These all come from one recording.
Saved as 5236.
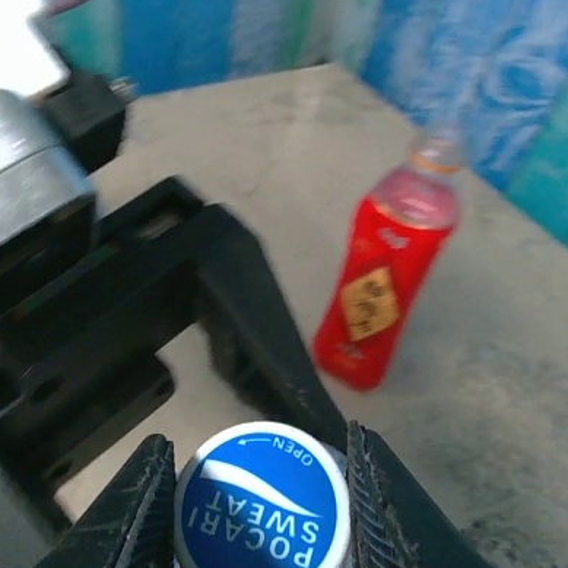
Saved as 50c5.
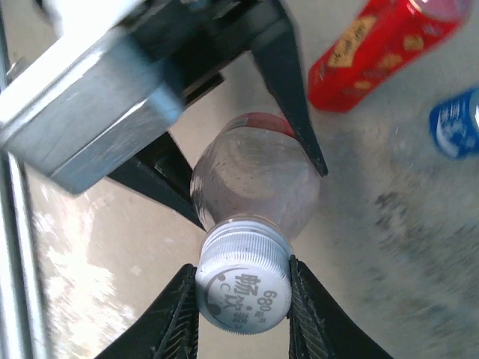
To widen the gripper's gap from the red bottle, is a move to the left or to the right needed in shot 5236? Left.
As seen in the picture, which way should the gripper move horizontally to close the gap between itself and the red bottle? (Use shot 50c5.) Right.
